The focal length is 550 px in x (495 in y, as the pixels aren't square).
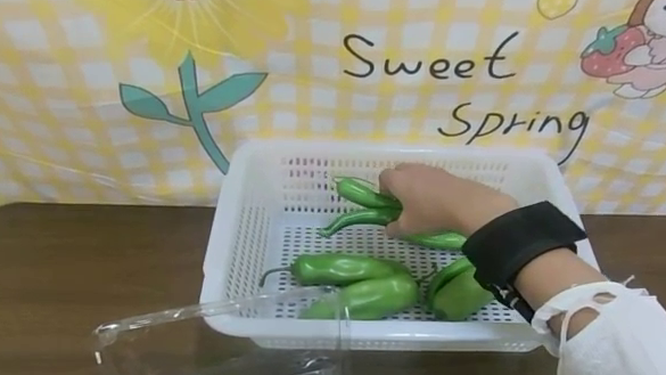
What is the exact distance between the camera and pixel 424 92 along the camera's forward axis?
55.9 centimetres

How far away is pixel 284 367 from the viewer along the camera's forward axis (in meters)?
0.522

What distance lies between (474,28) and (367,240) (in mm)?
272

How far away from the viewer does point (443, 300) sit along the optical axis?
0.539 m

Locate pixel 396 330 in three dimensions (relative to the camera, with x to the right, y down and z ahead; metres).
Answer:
(0.048, 0.122, 0.413)

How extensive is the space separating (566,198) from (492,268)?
227 mm

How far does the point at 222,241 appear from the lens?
1.654 feet

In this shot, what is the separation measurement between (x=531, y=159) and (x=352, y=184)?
0.664ft

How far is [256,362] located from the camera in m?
0.523

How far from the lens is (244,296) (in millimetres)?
514

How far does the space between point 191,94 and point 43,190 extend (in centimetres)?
25.7

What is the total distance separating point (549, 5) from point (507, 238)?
22.8 centimetres

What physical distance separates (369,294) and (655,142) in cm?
36.2

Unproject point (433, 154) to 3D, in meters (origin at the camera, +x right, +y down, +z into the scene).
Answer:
(0.115, -0.040, 0.638)

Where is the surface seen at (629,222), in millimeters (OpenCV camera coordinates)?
(377, 48, 685)

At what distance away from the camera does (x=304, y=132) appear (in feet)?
2.015

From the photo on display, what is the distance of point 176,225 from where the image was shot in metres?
0.674

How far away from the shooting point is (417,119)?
23.41 inches
